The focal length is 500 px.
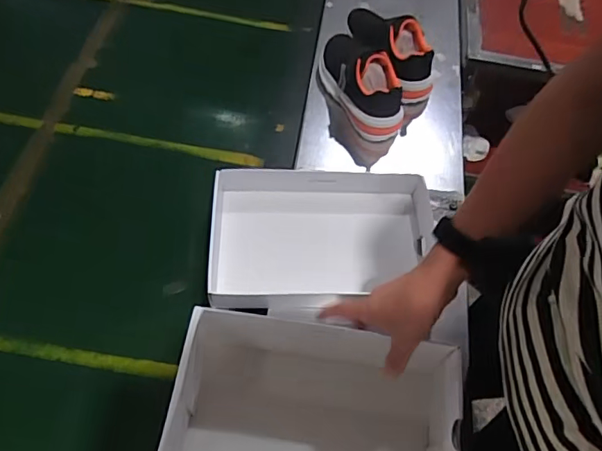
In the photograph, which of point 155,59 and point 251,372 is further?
point 155,59

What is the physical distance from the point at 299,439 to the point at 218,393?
0.354ft

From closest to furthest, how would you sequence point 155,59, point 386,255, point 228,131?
point 386,255, point 155,59, point 228,131

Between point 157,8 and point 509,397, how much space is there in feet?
2.988

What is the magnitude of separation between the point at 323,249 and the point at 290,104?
415 millimetres

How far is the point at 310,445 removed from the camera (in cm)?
57.7

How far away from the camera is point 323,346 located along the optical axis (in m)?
0.638

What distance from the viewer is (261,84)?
100.9 cm

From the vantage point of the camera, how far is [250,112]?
3.458 feet

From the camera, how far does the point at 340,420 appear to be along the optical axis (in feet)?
1.938

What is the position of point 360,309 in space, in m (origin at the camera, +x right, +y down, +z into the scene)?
(0.063, 0.088, 0.526)

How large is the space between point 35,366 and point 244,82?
62.9cm

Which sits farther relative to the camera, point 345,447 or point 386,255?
point 386,255

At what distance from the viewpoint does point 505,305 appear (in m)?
0.469

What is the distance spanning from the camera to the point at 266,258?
0.736 metres

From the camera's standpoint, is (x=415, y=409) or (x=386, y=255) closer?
(x=415, y=409)

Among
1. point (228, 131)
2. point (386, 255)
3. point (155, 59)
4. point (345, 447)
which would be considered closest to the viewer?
point (345, 447)

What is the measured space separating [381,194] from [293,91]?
14.73 inches

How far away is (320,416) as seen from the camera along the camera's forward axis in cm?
59.1

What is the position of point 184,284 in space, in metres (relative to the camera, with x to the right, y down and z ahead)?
(-0.161, 0.082, 0.702)

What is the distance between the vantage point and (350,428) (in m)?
0.587

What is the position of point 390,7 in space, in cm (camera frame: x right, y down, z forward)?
(18.1, -43.8, 101.4)

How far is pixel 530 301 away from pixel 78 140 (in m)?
0.706
